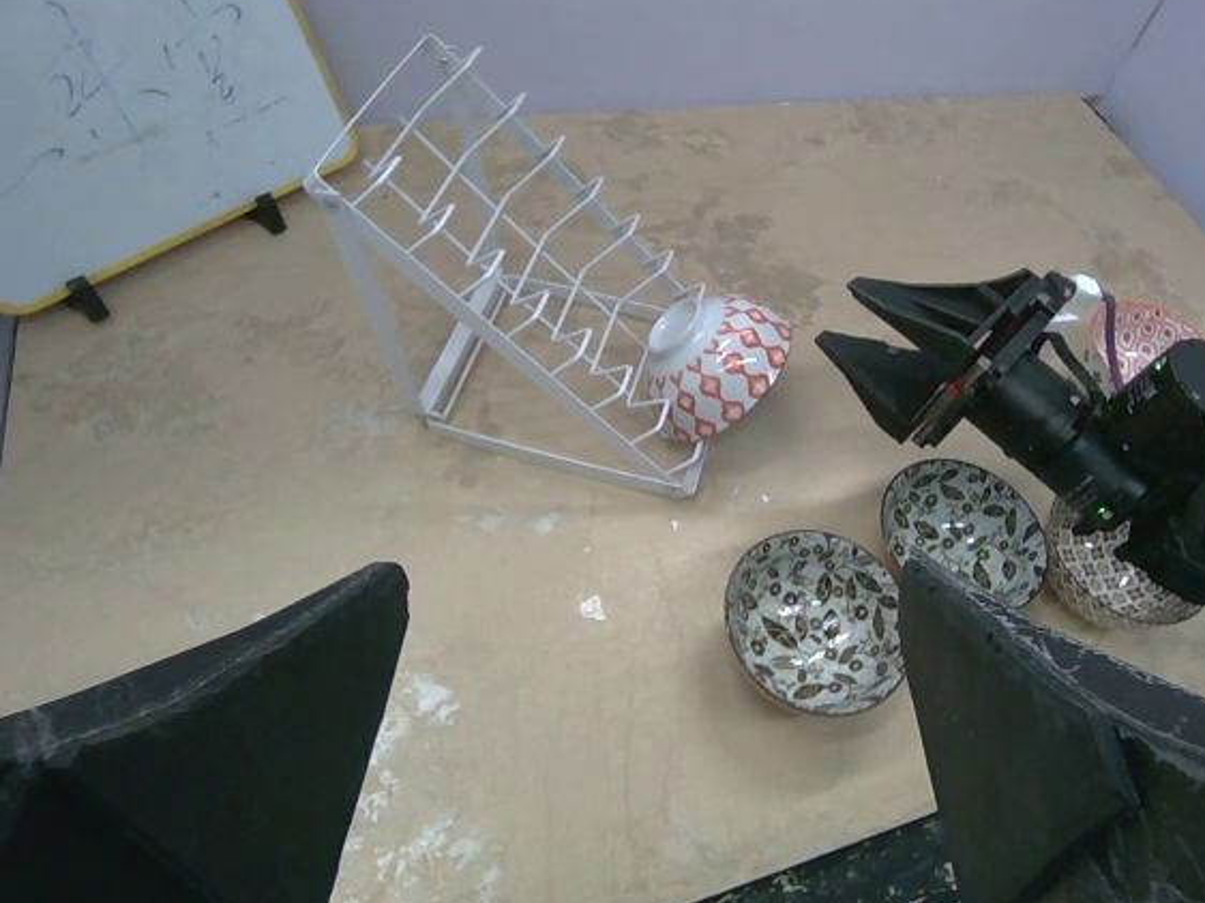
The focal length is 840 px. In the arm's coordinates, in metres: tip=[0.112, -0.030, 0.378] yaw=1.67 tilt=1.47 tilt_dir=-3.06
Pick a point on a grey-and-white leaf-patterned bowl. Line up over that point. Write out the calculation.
Grey-and-white leaf-patterned bowl: pixel (807, 595)
Going straight down, the gripper lands at: (558, 899)
Offset right in the image ≈ 0.145 m
Offset up in the image ≈ 0.179 m
Image right, in the arm's axes = (cos(yaw), sin(yaw)) = (cos(1.67), sin(1.67)) = (-0.099, 0.995)
Image up, in the arm's axes = (-sin(yaw), cos(yaw)) = (-0.995, -0.099)
Move = offset right × image right + offset up × image up = 0.145 × (-0.099, 0.995) + 0.179 × (-0.995, -0.099) = (-0.192, 0.127) m
Goal = tip + move = (0.112, -0.030) + (-0.192, 0.127) = (-0.080, 0.097) m
Distance to move = √((-0.192)² + 0.127²) = 0.230 m
Already lined up (within 0.02 m)? 0.230 ≥ 0.02, so no
